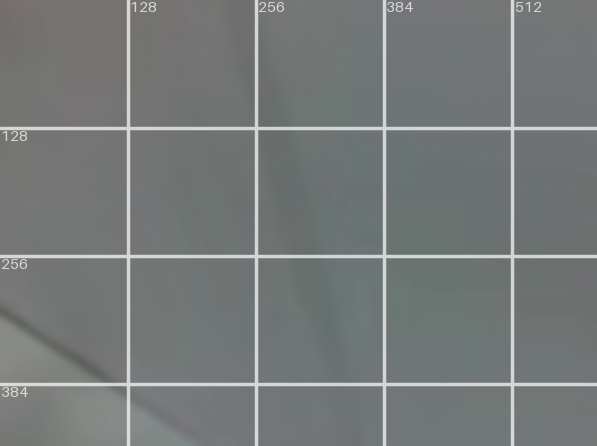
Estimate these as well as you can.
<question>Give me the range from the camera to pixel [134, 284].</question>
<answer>0.472 m.</answer>
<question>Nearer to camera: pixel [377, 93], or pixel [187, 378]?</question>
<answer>Pixel [377, 93].</answer>
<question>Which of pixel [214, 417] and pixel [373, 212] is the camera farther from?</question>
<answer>Pixel [214, 417].</answer>
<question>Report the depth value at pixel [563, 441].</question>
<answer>0.297 m.</answer>
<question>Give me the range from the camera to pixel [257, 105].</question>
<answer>0.322 m.</answer>
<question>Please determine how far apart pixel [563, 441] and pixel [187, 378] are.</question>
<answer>0.228 m.</answer>
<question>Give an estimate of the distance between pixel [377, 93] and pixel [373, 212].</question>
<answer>0.043 m.</answer>
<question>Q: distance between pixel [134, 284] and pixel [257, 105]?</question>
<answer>0.174 m.</answer>
